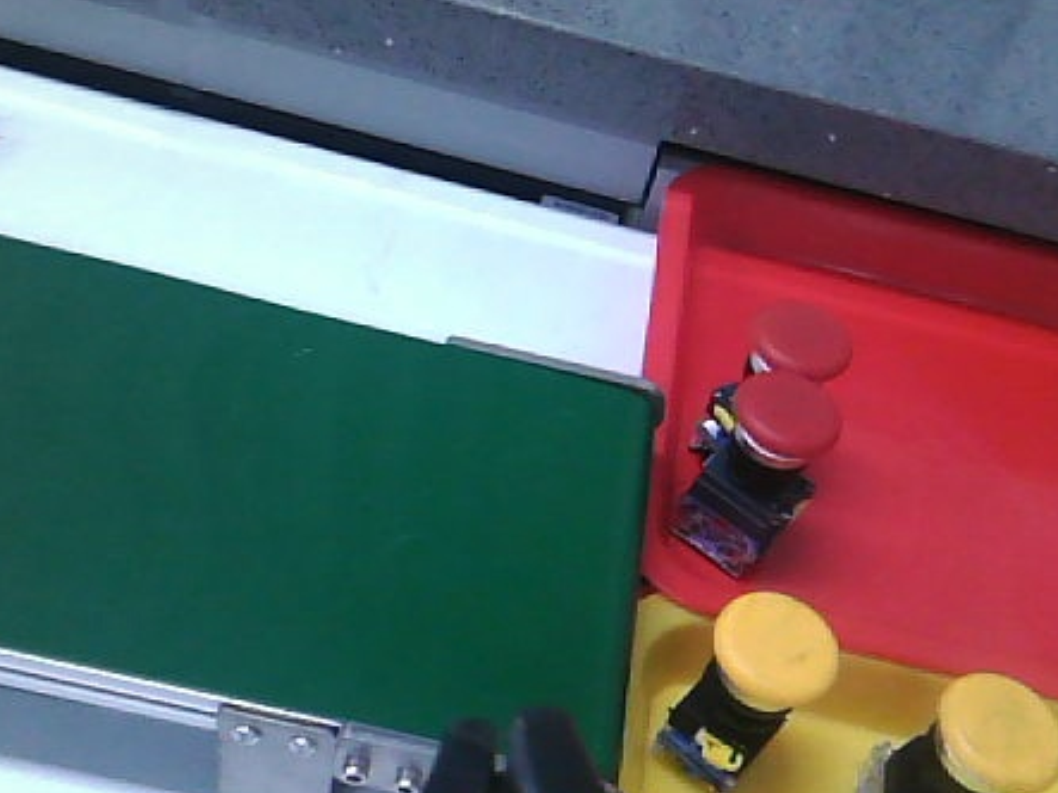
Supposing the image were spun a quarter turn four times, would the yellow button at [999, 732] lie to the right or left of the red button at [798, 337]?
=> Right.
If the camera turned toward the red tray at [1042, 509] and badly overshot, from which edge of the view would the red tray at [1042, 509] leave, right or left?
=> Left.
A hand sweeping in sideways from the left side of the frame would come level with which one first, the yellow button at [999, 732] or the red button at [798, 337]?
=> The red button.
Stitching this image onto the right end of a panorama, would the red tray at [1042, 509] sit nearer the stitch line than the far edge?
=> No.
